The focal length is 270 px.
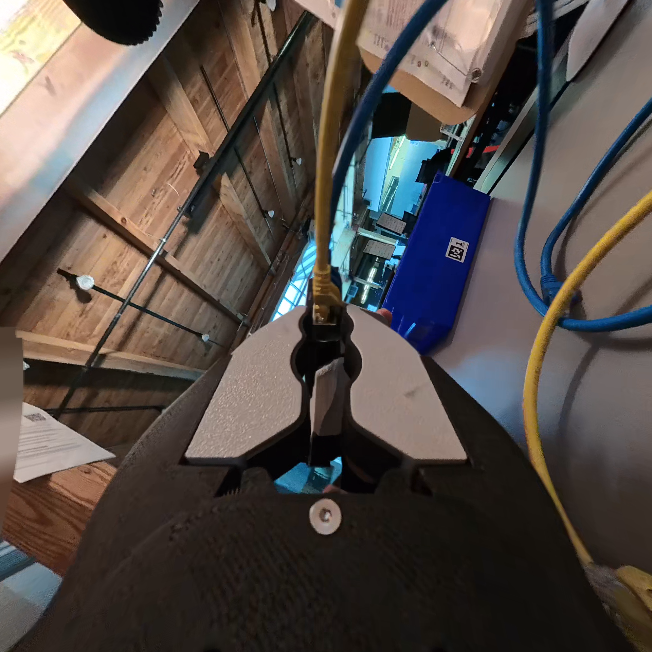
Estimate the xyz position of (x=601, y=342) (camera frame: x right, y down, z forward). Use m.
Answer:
(0.139, 0.008, 0.138)

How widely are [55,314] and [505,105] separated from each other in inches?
145.73

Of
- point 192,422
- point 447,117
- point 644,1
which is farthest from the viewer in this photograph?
point 447,117

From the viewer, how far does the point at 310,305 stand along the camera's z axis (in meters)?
0.126

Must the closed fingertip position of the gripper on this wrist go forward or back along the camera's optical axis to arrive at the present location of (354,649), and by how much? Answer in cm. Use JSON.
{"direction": "back", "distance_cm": 10.8}

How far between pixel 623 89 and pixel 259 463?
353 millimetres

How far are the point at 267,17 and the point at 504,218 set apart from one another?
4926 millimetres

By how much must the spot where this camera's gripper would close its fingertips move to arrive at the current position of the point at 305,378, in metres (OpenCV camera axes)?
(-0.012, 0.038, 0.009)

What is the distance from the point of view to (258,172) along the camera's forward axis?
4511mm

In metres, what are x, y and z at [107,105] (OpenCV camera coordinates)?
(-1.058, -1.068, 1.323)

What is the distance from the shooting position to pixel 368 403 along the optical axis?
0.077m

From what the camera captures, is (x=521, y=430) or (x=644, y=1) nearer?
(x=521, y=430)

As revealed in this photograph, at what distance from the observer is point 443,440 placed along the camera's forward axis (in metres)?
0.068

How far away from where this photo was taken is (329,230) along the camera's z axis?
0.109 metres

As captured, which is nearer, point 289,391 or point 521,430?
point 289,391

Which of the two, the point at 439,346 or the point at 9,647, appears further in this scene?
the point at 9,647

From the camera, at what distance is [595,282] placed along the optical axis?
15.8cm

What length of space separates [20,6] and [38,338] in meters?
2.097

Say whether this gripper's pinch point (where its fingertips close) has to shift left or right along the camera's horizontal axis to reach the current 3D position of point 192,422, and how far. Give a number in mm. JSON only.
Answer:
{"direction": "left", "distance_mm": 35}

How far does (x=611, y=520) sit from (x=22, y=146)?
2.359 meters

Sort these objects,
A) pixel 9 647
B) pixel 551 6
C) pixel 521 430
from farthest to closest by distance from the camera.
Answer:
pixel 9 647
pixel 521 430
pixel 551 6

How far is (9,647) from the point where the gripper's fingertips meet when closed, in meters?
3.924

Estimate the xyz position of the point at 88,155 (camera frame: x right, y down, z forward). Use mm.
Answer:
(-1942, -1397, 2239)

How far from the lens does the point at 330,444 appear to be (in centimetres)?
16.3

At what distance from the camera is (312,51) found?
4.410m

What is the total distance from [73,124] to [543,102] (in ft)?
6.307

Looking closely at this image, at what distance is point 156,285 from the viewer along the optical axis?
3.402 metres
